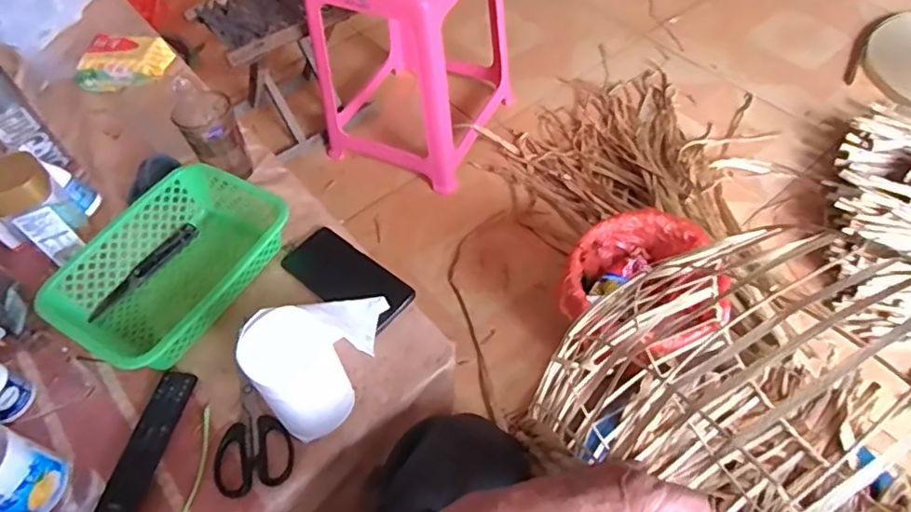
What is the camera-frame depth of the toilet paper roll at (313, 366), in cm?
56.5
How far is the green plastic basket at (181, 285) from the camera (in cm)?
68.0
